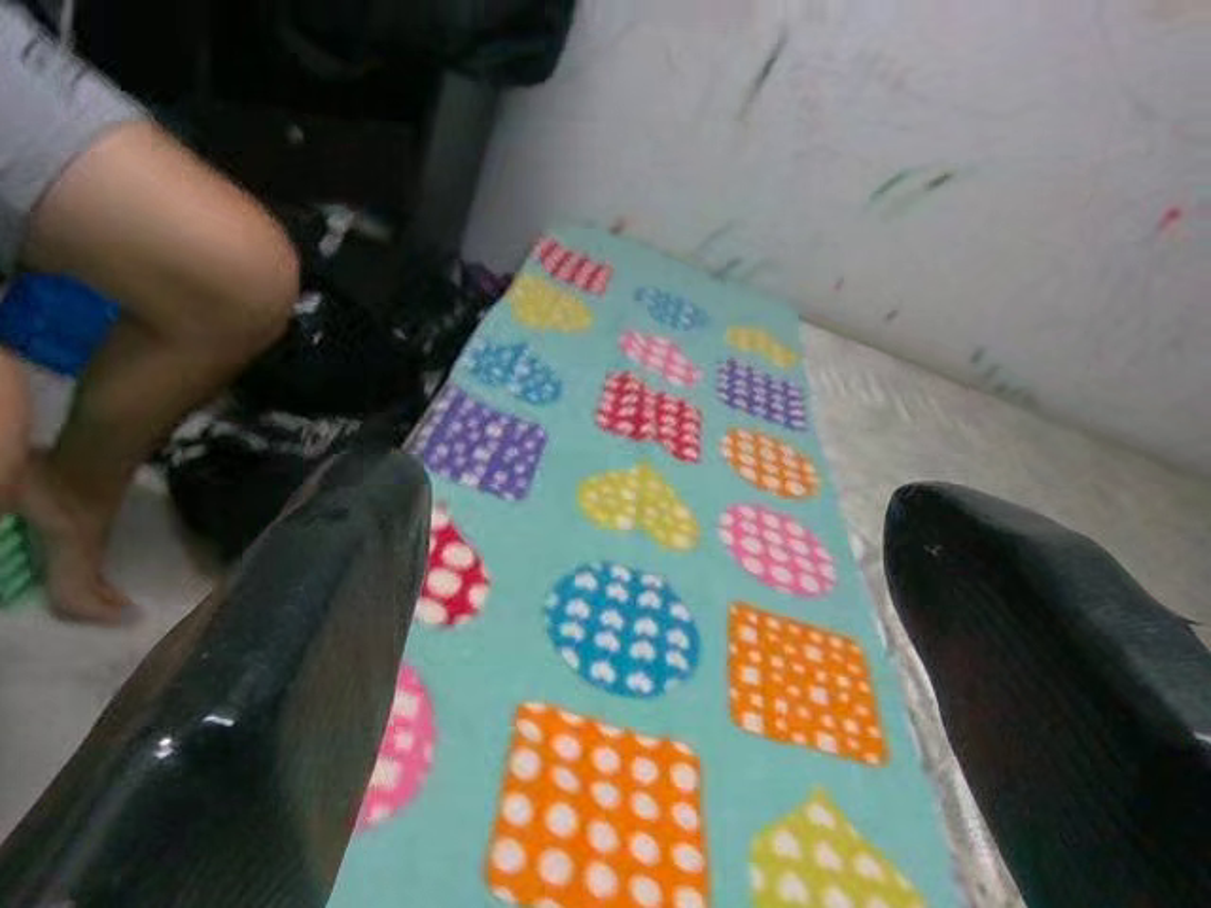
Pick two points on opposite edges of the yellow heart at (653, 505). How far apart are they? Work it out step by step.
Physical size ≈ 12.1 cm
Opposite edges: (581, 483), (694, 518)
Apparent size = sqrt((694 - 581)^2 + (518 - 483)^2) = 118 px
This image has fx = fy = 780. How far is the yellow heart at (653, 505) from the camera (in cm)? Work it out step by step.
Distance from the camera = focal length * physical size / apparent size = 780 * 12.1 / 118 = 80.0 cm
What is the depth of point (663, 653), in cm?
62.0
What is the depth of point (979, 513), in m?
0.086
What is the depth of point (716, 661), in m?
0.633
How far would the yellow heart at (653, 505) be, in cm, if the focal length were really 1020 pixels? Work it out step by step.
Distance from the camera = focal length * physical size / apparent size = 1020 * 12.1 / 118 = 104.6 cm
